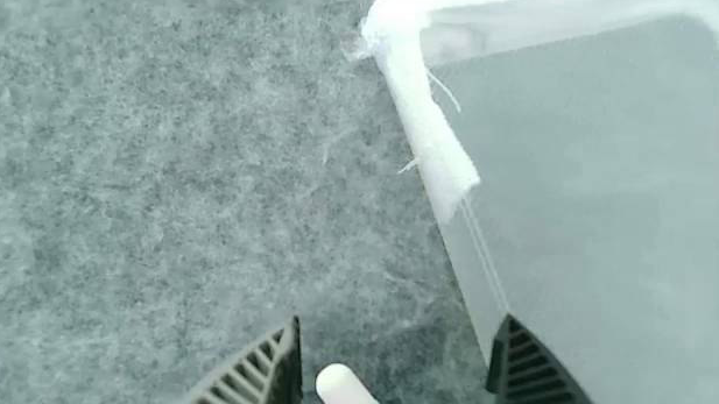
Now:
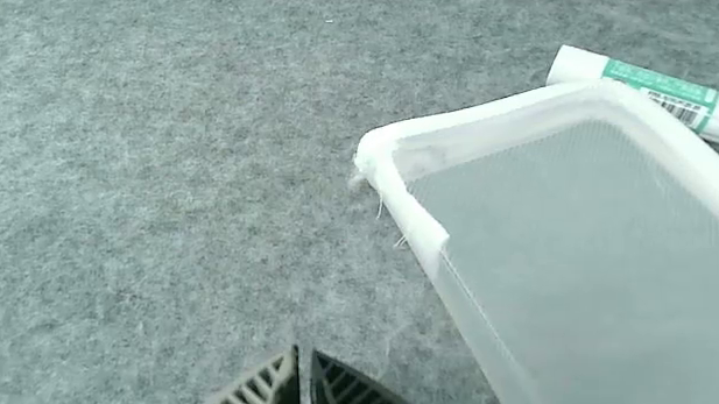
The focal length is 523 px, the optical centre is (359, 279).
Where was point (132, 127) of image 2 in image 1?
out of view
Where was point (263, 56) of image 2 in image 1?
out of view
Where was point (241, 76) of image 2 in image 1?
out of view
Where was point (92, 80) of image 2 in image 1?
out of view
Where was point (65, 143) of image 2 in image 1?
out of view
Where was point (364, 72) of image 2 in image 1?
out of view
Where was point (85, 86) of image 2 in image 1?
out of view
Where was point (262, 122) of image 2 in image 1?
out of view
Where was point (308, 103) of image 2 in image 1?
out of view
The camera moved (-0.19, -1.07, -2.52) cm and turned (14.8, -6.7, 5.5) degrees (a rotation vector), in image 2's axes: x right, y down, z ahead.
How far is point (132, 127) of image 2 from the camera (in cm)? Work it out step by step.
Match in image 1: out of view, so can't triangulate
Depth ≈ 28.4 cm
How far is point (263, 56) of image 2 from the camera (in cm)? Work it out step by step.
Match in image 1: out of view, so can't triangulate
Depth ≈ 30.5 cm
